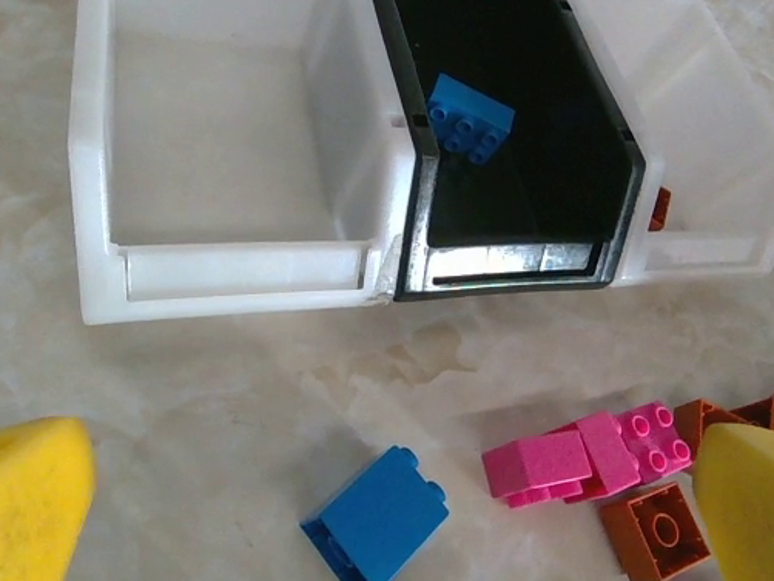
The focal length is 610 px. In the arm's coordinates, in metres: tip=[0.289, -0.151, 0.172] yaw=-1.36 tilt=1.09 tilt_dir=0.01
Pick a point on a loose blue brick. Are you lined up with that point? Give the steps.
Loose blue brick: at (378, 517)
Spot straight below the gripper: (231, 555)
Error right in the image ≈ 0.044 m
Error up in the image ≈ 0.011 m
Image right, in the arm's axes = (cos(yaw), sin(yaw)) = (cos(-1.36), sin(-1.36)) = (0.209, -0.978)
Image up, in the arm's axes = (-sin(yaw), cos(yaw)) = (0.978, 0.209)
Move = error right * image right + error up * image up = 0.044 * (0.209, -0.978) + 0.011 * (0.978, 0.209) = (0.020, -0.041) m
Goal = tip + move = (0.289, -0.151) + (0.020, -0.041) = (0.309, -0.192) m
Distance to move = sqrt(0.020^2 + (-0.041)^2) = 0.046 m
Lined up (within 0.02 m)? 0.046 >= 0.02, so no
